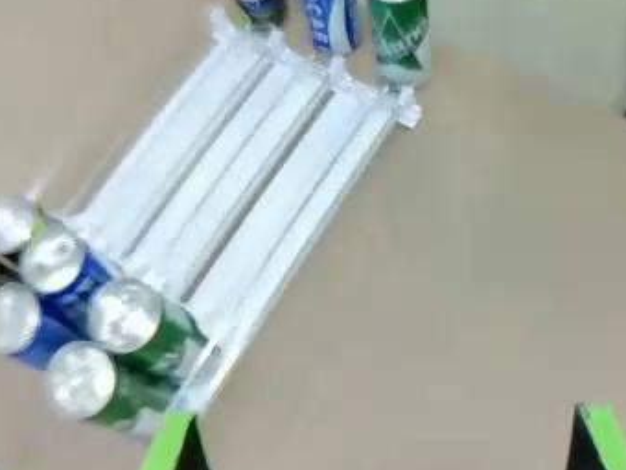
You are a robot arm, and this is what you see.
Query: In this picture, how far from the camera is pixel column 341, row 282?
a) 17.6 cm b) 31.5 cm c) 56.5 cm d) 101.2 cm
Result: c)
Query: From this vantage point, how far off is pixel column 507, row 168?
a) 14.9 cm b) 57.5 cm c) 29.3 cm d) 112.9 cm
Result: b)
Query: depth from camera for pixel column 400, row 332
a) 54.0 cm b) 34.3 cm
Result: a)
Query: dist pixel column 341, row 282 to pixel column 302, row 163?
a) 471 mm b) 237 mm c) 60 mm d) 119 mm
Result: d)
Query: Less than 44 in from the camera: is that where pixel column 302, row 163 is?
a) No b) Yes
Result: b)
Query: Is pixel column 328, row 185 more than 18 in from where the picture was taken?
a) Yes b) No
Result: a)
